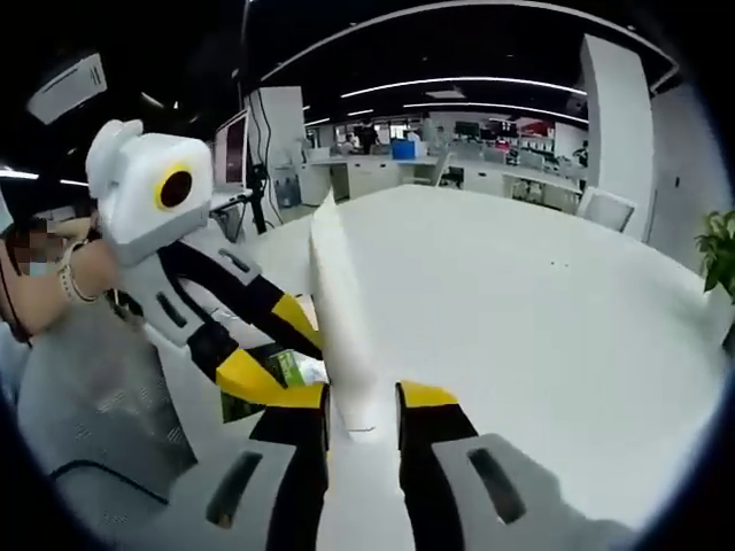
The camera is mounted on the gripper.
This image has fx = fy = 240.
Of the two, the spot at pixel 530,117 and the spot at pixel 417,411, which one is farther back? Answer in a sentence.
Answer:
The spot at pixel 530,117 is farther.
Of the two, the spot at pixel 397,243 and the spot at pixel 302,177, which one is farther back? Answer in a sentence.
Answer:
The spot at pixel 302,177 is farther.
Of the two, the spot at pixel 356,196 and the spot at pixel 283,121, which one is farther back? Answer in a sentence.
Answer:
The spot at pixel 283,121 is farther.
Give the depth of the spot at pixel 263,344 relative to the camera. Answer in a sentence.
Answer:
I'd estimate 0.27 m.
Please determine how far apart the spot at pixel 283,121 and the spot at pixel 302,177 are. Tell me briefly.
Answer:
Around 1.42 m, point to point.
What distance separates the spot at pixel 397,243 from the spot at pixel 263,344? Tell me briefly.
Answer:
Around 0.34 m.
